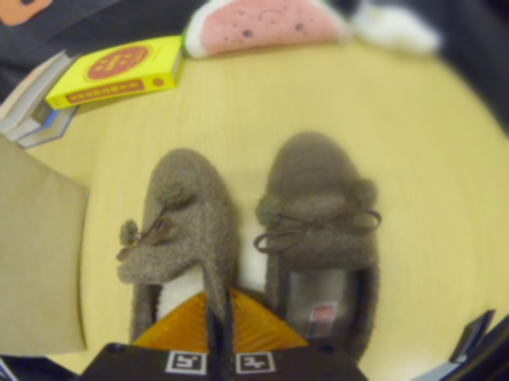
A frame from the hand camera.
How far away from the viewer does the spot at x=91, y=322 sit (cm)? 16.3
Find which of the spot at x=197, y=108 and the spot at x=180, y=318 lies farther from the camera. spot at x=197, y=108
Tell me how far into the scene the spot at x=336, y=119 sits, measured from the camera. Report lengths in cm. 26.3
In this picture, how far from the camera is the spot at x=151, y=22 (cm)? 44.8
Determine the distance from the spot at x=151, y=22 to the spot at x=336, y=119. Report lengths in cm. 63.5
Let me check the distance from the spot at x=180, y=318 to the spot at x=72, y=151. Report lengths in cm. 36.0
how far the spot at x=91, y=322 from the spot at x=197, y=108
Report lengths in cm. 34.5
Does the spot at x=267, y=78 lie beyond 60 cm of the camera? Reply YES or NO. NO
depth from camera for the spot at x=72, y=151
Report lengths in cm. 29.1
